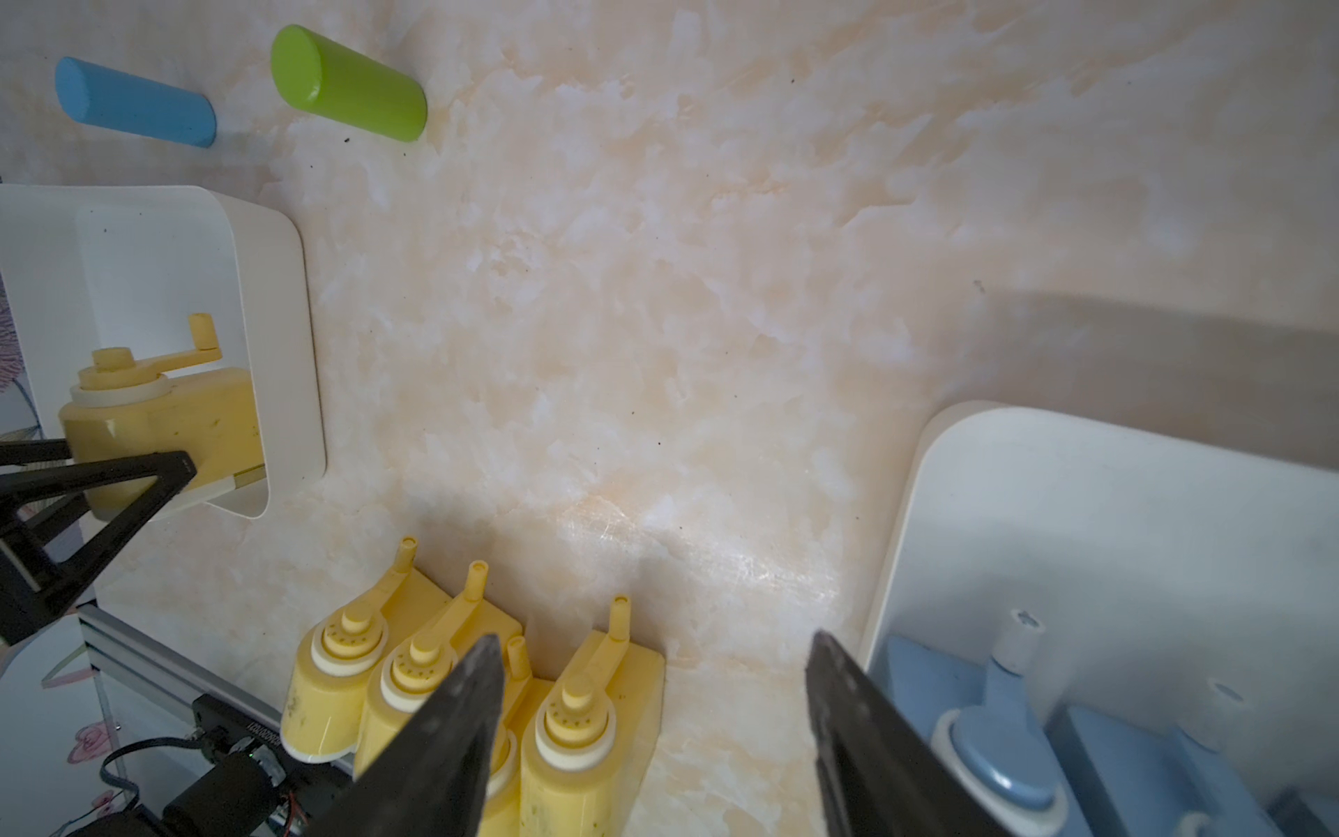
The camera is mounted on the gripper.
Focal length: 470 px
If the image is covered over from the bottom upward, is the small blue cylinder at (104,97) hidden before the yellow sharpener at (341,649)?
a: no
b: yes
a
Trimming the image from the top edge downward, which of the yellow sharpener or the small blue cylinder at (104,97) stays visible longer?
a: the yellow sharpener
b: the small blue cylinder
a
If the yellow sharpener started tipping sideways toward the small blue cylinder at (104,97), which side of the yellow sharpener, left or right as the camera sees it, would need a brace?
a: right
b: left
b
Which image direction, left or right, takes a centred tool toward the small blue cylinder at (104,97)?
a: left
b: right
a
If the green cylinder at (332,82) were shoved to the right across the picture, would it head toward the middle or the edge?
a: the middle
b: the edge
a
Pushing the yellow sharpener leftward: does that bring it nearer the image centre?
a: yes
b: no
b
